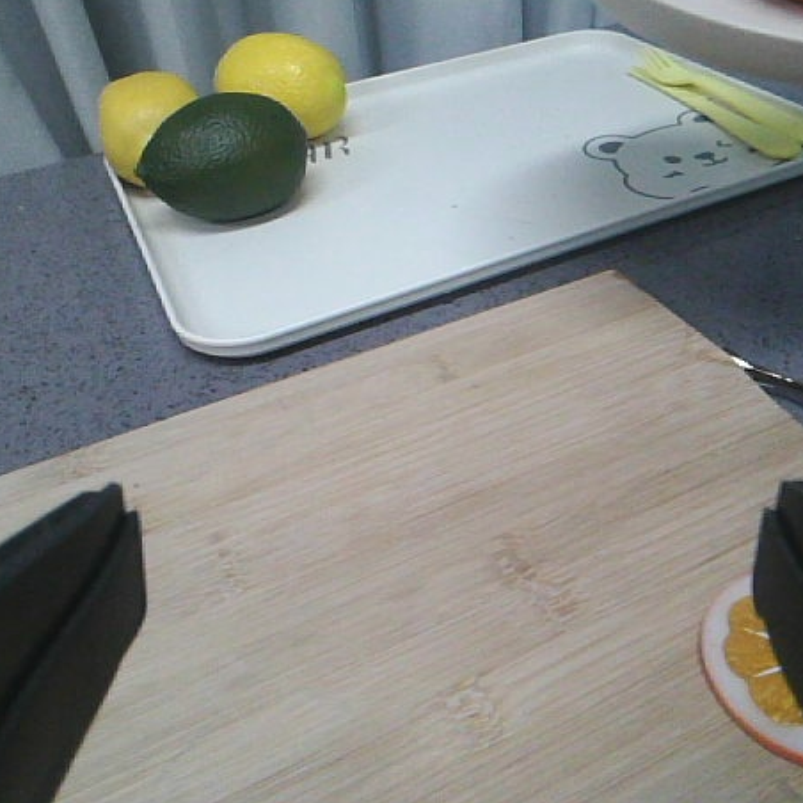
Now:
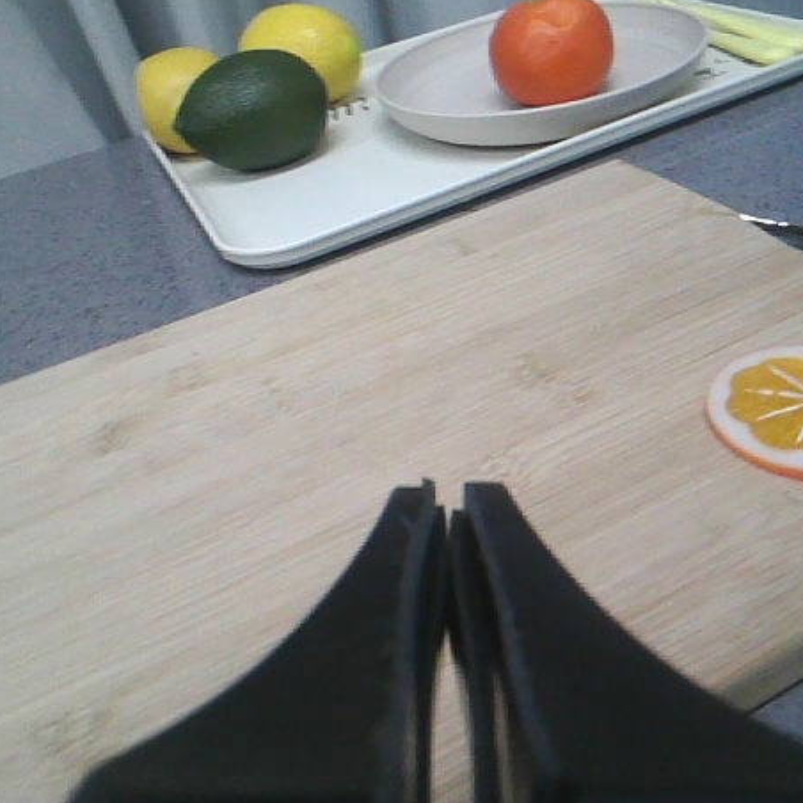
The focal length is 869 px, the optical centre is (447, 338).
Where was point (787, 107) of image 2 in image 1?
[791, 213]
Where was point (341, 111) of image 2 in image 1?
[320, 151]
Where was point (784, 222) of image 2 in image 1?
[783, 374]
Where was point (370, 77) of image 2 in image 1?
[354, 111]
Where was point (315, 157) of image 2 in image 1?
[289, 209]
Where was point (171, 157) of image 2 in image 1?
[131, 192]
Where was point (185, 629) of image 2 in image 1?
out of view
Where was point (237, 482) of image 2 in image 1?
[173, 686]
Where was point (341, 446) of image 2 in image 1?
[294, 647]
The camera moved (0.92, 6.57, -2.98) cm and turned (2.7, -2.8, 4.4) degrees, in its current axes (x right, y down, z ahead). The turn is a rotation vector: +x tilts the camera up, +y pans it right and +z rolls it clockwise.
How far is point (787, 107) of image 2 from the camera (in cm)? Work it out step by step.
In image 1: (791, 213)
Lens distortion: small
Without the rotation = (791, 213) rotated by (-2.7, 2.8, -4.4) degrees = (829, 224)
Parallax in y = 224 - 107 = 117 px
Pixels from centre = 224 - 338 = -114 px
Depth = (focal length × move down - pixels from centre × move ahead) / parallax = (869 × 6.57 - (-114) × (-2.98)) / 117 = (5709.33 - 339.72) / 117 = 5369.61 / 117 = 45.9 cm
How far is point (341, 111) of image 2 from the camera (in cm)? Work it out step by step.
In image 1: (320, 151)
Lens distortion: small
Without the rotation = (320, 151) rotated by (-2.7, 2.8, -4.4) degrees = (352, 203)
Parallax in y = 203 - 111 = 92 px
Pixels from centre = 203 - 338 = -135 px
Depth = (focal length × move down - pixels from centre × move ahead) / parallax = (869 × 6.57 - (-135) × (-2.98)) / 92 = (5709.33 - 402.3) / 92 = 5307.03 / 92 = 57.7 cm
